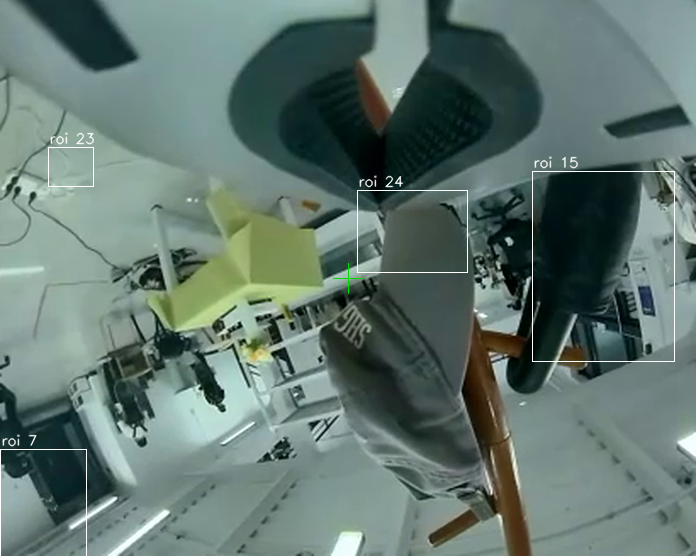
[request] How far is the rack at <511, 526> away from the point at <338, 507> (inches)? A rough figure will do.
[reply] ~112 inches
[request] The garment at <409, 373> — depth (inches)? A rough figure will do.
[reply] ~6 inches
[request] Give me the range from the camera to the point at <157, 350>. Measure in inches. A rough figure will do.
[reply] ~95 inches
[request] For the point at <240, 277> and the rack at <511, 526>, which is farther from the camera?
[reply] the point at <240, 277>
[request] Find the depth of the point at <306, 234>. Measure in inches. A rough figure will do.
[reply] ~69 inches
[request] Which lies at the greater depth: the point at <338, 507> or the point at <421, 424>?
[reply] the point at <338, 507>
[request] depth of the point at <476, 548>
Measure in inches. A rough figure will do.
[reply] ~39 inches
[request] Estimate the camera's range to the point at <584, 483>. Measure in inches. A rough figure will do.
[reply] ~40 inches
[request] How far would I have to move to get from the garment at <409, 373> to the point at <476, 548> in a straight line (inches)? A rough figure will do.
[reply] ~82 inches
